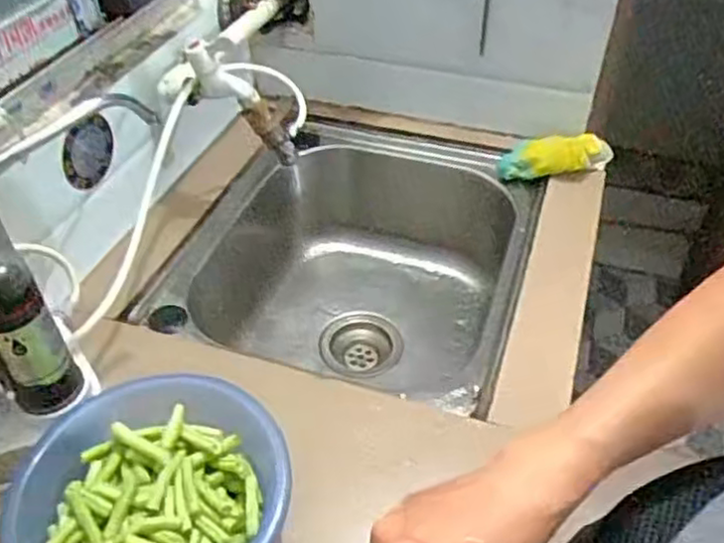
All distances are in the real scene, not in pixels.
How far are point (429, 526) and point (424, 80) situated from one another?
67.8 cm

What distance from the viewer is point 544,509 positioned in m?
0.36

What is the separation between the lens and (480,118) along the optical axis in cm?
93.5

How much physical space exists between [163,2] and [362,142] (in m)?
0.31

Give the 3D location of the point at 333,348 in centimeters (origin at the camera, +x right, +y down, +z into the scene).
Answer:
(-3.8, 10.3, 93.4)

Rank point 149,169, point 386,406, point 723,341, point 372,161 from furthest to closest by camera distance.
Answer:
point 372,161 > point 149,169 > point 386,406 > point 723,341

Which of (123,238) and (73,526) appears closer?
(73,526)

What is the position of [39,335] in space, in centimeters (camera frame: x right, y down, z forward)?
(-23.2, 4.6, 50.2)

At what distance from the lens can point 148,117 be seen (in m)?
0.53

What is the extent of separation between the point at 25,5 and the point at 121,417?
0.41 meters

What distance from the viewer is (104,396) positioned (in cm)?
54.5

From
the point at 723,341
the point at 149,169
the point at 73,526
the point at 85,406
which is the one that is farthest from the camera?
the point at 149,169

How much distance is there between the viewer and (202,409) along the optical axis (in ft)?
1.82

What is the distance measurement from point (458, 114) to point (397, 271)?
0.774 ft

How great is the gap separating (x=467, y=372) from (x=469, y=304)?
1.015ft

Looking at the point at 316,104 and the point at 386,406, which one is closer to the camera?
the point at 386,406

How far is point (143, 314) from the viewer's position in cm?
72.2

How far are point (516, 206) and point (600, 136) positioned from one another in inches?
5.23

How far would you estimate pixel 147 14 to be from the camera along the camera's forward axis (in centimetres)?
78.4

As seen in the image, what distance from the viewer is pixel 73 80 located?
2.253 ft

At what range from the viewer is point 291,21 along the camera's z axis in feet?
3.06

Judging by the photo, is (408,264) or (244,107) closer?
(244,107)

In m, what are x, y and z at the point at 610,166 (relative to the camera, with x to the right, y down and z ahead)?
(0.306, -0.130, 0.865)
